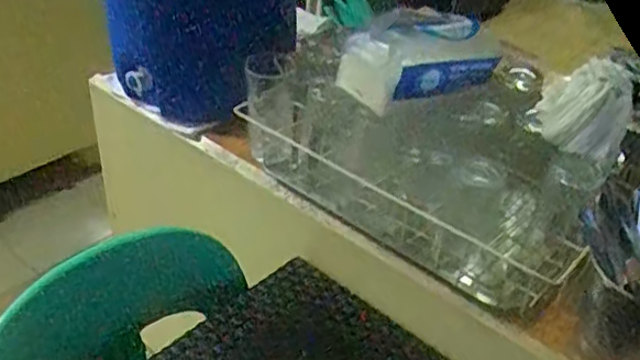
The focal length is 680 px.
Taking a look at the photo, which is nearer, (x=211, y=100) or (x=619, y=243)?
(x=619, y=243)

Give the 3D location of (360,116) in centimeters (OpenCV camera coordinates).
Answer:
(5.1, -8.0, 85.6)

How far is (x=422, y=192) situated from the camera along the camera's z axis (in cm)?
85.5

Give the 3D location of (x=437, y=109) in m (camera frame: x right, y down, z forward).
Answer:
(0.145, -0.088, 0.838)

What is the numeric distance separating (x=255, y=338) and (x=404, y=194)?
26.7 centimetres

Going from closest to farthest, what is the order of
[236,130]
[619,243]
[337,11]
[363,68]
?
[619,243] → [363,68] → [236,130] → [337,11]

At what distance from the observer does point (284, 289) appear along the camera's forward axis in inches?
36.49

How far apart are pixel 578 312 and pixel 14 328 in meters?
0.660

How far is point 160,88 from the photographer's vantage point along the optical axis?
44.89 inches

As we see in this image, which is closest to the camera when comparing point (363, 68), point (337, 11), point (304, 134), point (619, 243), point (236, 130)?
point (619, 243)

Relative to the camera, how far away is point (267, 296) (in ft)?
3.012

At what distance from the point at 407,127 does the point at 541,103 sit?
179 millimetres

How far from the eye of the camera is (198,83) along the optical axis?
1.180 metres

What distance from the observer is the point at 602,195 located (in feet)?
2.463

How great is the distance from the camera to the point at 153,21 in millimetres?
989

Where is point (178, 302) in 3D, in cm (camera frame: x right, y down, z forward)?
(-19.6, 17.0, 94.1)

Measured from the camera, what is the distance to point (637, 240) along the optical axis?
2.424 feet

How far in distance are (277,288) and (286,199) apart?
128 millimetres

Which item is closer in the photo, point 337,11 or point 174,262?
point 174,262

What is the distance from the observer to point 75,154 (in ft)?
6.932

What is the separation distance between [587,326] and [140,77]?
0.752 metres

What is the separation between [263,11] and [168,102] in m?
0.232

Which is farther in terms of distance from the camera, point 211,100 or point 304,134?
point 211,100
